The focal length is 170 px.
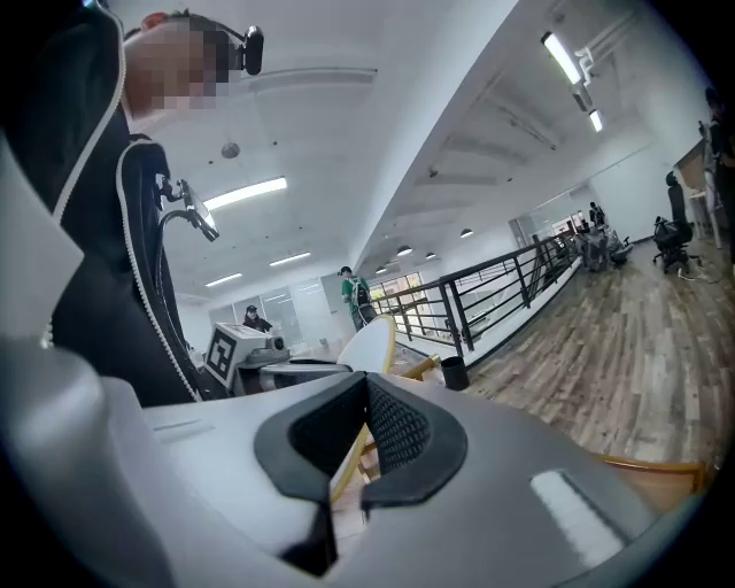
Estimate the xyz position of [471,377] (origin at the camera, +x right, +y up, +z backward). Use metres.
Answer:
(1.005, -0.881, -1.422)

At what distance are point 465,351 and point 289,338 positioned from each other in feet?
16.944

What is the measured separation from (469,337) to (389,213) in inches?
75.87

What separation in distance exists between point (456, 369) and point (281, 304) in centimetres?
544.6

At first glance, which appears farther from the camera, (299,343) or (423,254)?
(423,254)

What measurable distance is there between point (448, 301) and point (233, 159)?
354.8cm

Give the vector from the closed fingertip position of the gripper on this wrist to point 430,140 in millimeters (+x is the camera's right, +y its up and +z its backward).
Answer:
(535, 1285, -1059)

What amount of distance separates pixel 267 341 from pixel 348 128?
3089 mm

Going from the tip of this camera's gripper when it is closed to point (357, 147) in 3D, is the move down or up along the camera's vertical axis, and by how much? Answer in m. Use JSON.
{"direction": "up", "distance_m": 2.314}

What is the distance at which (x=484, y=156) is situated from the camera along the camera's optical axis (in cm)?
319.5

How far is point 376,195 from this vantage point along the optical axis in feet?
8.132

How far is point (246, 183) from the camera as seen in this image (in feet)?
7.972

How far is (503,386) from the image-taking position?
1089 mm

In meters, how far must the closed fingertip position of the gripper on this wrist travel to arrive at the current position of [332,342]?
5.718

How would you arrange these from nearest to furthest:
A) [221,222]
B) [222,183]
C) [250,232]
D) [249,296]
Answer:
[222,183]
[221,222]
[250,232]
[249,296]

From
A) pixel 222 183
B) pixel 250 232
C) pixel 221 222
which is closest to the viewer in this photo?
pixel 222 183

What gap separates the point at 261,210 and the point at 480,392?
467.8cm

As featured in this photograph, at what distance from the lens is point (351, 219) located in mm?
4162

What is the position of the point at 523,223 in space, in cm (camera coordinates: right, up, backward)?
(595.6, 241.3, -511.2)

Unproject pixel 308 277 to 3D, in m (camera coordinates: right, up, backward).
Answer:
(-1.976, 0.301, -5.618)

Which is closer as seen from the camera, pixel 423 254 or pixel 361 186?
pixel 361 186

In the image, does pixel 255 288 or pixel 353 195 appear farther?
pixel 255 288

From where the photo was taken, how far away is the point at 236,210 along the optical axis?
9.730 ft

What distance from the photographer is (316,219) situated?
4.483 m

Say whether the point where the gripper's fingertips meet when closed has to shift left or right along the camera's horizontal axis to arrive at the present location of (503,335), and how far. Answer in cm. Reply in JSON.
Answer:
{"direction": "right", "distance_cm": 169.3}

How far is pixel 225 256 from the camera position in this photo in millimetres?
4463

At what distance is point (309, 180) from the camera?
9.802ft
